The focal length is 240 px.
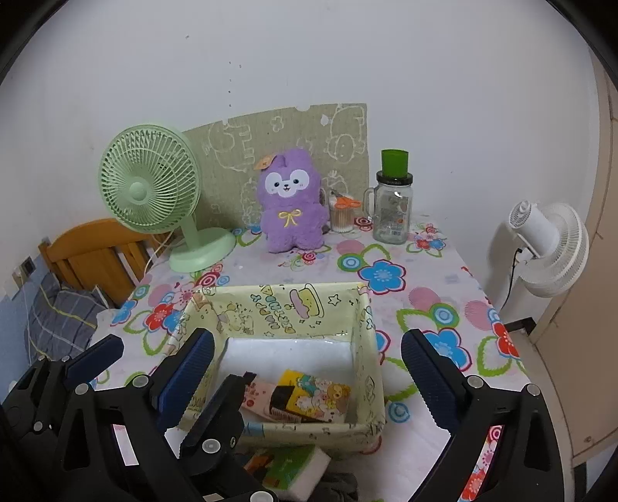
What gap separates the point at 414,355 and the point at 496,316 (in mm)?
311

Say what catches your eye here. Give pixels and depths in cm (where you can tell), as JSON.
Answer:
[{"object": "white fan", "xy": [547, 248]}, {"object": "yellow cartoon pack", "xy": [309, 397], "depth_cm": 20.3}, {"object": "flowered tablecloth", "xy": [437, 304], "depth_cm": 32.3}, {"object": "small cotton-swab cup", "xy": [342, 216], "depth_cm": 50.3}, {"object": "green cap", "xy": [394, 165], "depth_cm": 38.0}]

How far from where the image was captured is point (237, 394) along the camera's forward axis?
0.10m

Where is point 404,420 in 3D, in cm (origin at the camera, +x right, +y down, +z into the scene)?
(10.4, 16.6, 19.8)

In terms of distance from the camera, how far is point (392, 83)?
1.275 feet

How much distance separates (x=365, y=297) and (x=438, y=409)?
16.1 cm

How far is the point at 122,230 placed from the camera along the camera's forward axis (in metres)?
0.58

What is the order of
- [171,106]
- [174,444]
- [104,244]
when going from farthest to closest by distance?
[104,244] → [171,106] → [174,444]

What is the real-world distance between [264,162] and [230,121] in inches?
5.38

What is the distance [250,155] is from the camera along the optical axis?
1.654ft

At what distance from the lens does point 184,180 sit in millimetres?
344

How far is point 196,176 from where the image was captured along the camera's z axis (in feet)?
1.16

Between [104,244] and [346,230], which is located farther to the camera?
[104,244]

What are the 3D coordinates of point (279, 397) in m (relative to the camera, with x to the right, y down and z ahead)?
(-0.027, 0.128, 0.203)

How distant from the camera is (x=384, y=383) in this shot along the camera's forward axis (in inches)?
9.48

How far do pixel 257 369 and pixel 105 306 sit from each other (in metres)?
0.89

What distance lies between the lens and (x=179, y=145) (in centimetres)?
30.7

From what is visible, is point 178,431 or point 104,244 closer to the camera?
point 178,431
